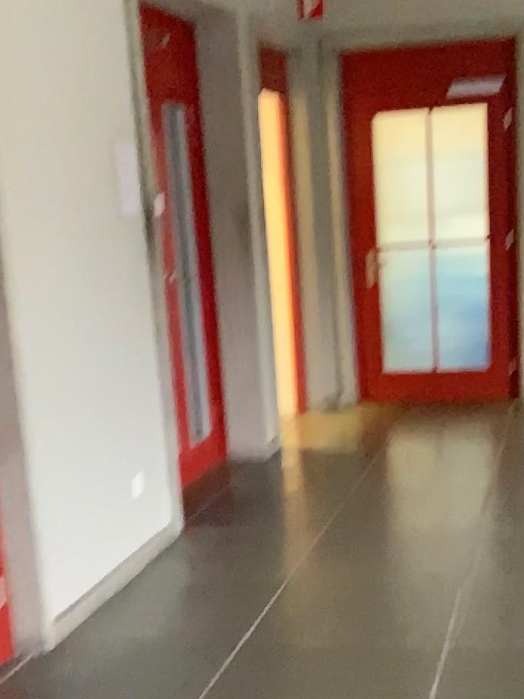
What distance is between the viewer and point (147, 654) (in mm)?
4041

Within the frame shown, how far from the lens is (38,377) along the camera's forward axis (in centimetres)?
425

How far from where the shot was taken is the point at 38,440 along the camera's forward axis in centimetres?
421

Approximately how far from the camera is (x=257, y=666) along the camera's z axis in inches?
151

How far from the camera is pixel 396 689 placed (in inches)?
141
